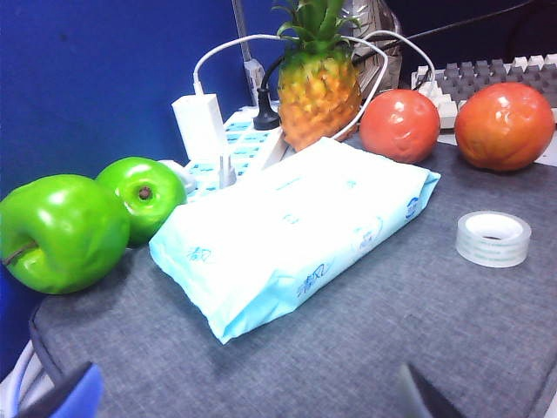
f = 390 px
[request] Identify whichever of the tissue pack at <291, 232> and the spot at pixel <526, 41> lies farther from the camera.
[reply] It would be the spot at pixel <526, 41>.
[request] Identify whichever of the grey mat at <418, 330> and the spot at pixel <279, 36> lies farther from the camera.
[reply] It would be the spot at pixel <279, 36>.
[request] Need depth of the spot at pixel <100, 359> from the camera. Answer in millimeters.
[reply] Around 244 mm.
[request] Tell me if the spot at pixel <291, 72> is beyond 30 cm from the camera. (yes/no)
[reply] Yes
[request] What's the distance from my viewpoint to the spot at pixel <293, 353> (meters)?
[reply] It's 0.236 m away.
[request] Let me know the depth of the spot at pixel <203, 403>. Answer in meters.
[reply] Around 0.216 m.
